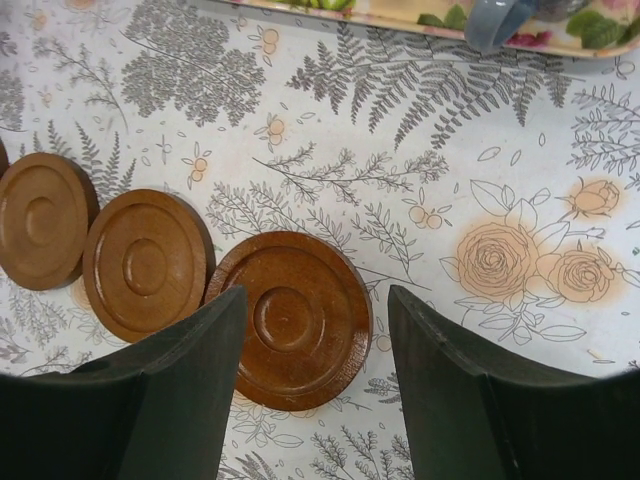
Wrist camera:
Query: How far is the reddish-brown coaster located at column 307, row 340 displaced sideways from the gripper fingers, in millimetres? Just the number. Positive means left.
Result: 7
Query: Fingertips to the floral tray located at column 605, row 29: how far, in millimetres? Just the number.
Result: 192
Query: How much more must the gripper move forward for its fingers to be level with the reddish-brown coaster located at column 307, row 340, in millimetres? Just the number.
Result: 27
